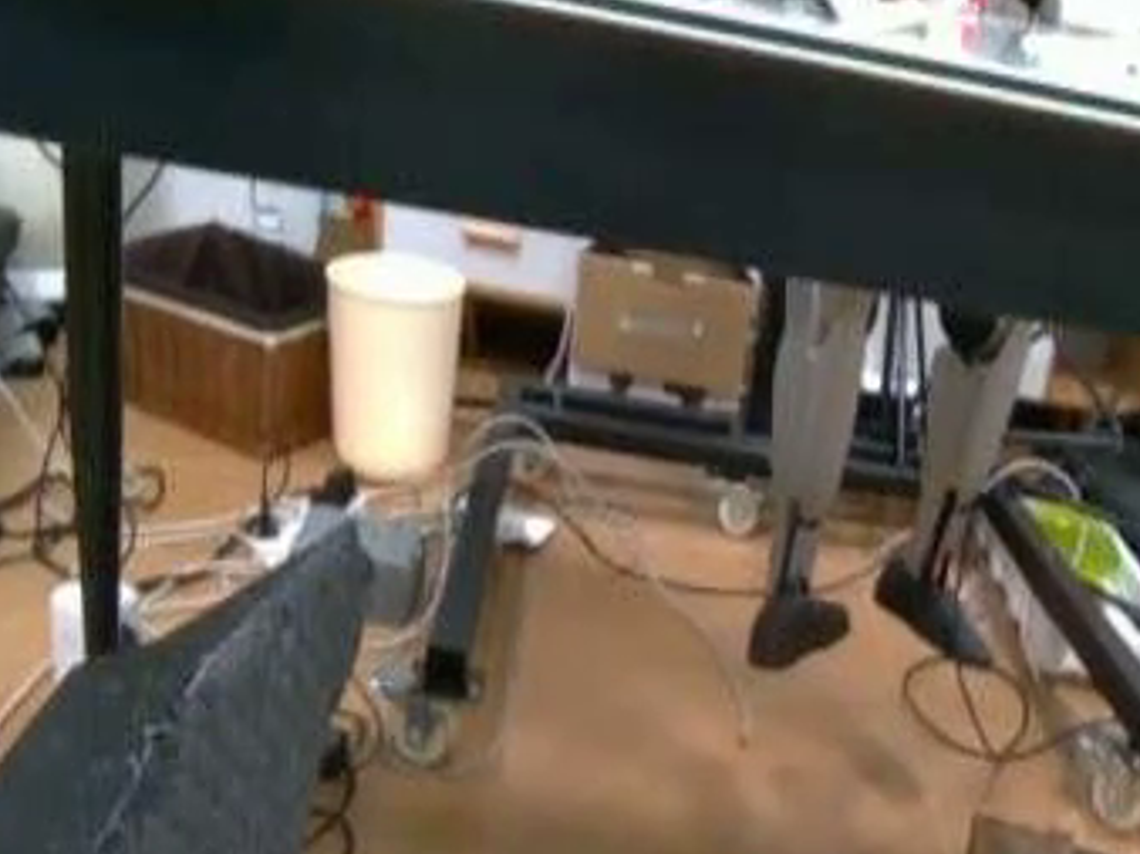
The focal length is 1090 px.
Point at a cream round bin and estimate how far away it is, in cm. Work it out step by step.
Pixel: (392, 302)
Edges: (332, 367), (457, 367)
Size in the image = 457 - 332 = 125 px
True size: about 21.6 cm
Depth = focal length * true size / size in the image = 1090 * 21.6 / 125 = 188.4 cm
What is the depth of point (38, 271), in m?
2.247
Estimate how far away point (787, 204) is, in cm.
27.5
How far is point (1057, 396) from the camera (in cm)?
261.8
